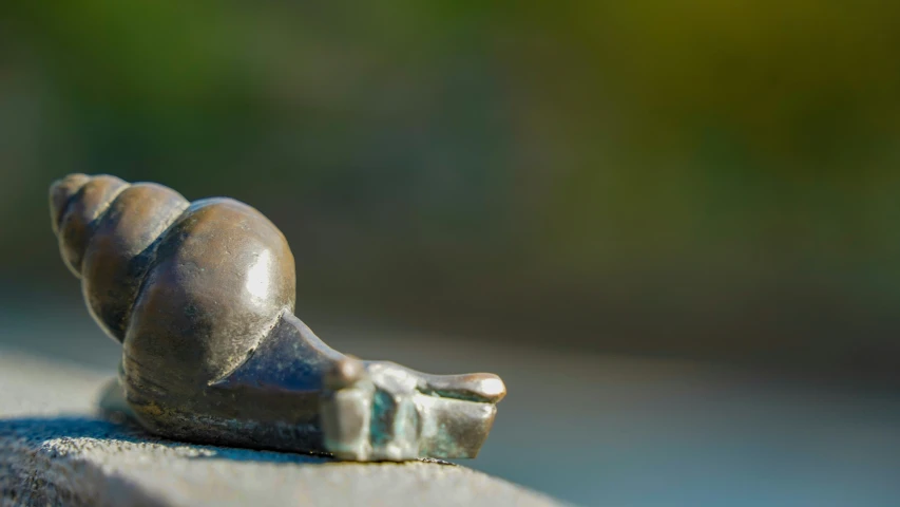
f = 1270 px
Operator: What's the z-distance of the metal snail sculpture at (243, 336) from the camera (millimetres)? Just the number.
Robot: 210
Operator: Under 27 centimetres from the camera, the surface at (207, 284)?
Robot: yes
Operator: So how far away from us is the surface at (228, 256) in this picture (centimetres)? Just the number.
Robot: 21.3
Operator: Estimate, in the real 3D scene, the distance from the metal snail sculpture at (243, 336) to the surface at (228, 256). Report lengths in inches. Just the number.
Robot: 0.5
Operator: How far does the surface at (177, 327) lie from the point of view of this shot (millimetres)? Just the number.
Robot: 209
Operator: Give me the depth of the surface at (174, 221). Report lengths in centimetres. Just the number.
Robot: 22.3
